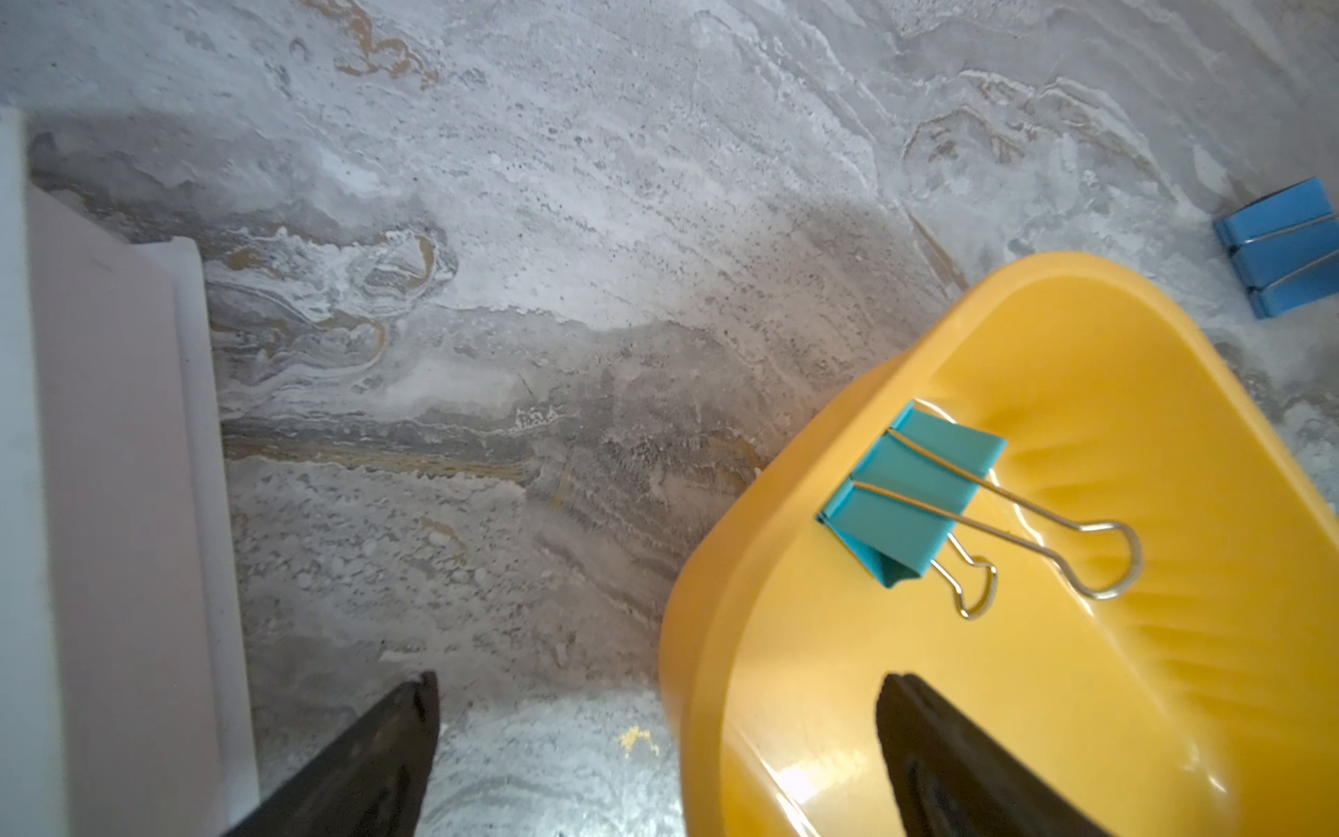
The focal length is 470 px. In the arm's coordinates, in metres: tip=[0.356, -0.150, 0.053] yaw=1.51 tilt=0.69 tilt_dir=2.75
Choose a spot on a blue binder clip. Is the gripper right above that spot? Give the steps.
Blue binder clip: at (895, 510)
Going straight down, the gripper lands at: (662, 687)
Offset right in the picture ≈ 0.072 m
Offset up in the picture ≈ 0.033 m
Picture right, in the arm's axes = (cos(yaw), sin(yaw)) = (cos(1.51), sin(1.51)) = (0.061, 0.998)
Picture up, in the arm's axes = (-sin(yaw), cos(yaw)) = (-0.998, 0.061)
Move = offset right · picture right + offset up · picture up = 0.072 · (0.061, 0.998) + 0.033 · (-0.998, 0.061) = (-0.029, 0.074) m
New position = tip + move = (0.356, -0.150) + (-0.029, 0.074) = (0.327, -0.076) m
Length of the move = √((-0.029)² + 0.074²) = 0.079 m
Lined up (within 0.02 m)? 0.079 ≥ 0.02, so no
